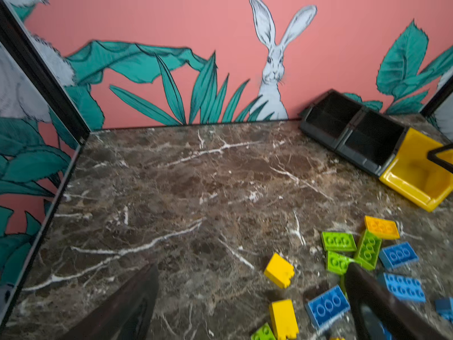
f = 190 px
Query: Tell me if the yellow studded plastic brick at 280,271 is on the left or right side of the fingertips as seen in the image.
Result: Right.
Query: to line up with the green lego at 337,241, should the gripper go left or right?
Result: Right.
